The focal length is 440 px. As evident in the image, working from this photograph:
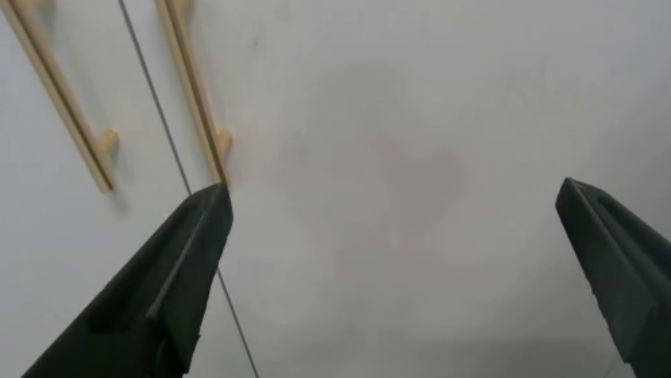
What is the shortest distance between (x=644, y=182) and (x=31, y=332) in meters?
0.55

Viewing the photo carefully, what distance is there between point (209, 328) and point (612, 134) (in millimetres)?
373

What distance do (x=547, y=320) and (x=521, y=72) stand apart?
0.27 metres

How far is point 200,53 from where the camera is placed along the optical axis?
0.24 metres

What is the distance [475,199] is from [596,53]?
0.11m

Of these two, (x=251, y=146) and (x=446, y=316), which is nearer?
(x=251, y=146)

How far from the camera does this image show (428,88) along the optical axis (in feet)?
0.81

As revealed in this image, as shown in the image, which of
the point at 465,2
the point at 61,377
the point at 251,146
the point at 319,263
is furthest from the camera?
the point at 319,263

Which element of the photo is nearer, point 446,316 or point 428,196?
point 428,196

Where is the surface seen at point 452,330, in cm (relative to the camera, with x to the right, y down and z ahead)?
(11.5, 13.7, 41.3)

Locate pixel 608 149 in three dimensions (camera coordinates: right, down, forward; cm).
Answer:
(17.4, -2.6, 26.9)

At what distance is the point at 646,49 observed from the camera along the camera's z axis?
227 mm

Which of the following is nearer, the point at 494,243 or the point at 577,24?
the point at 577,24

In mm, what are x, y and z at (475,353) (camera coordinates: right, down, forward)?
(147, 171, 441)

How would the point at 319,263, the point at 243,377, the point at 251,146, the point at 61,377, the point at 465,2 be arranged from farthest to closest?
the point at 243,377
the point at 319,263
the point at 251,146
the point at 465,2
the point at 61,377

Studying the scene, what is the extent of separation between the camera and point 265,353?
0.45m

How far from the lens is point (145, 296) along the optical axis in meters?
0.09

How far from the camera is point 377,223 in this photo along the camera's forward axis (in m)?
0.32

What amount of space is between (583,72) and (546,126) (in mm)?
37

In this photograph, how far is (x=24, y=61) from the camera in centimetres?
25.2

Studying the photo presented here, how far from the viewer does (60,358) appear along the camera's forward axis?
77mm

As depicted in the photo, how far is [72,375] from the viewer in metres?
0.07

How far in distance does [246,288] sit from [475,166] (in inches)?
8.45
